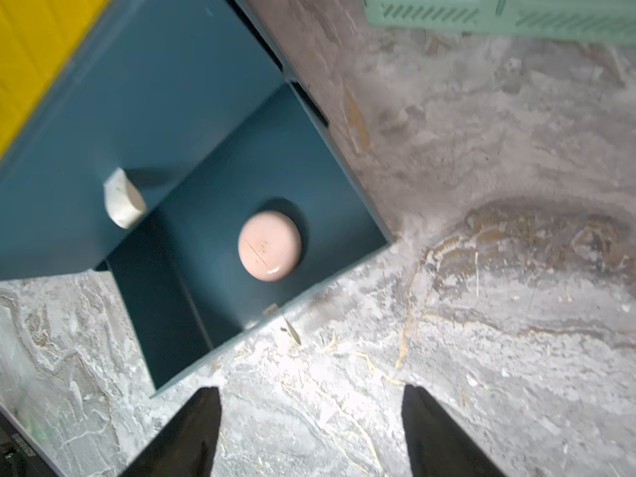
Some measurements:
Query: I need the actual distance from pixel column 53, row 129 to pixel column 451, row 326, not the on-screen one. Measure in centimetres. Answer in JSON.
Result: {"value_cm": 22.4}
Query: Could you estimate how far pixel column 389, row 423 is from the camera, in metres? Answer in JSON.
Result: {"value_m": 0.204}
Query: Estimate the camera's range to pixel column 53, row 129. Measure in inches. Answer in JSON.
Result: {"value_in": 4.2}
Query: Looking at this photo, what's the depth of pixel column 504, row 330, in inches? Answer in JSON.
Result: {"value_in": 7.1}
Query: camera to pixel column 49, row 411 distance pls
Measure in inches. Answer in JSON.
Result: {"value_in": 13.4}
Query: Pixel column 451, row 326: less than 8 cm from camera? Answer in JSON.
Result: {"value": false}
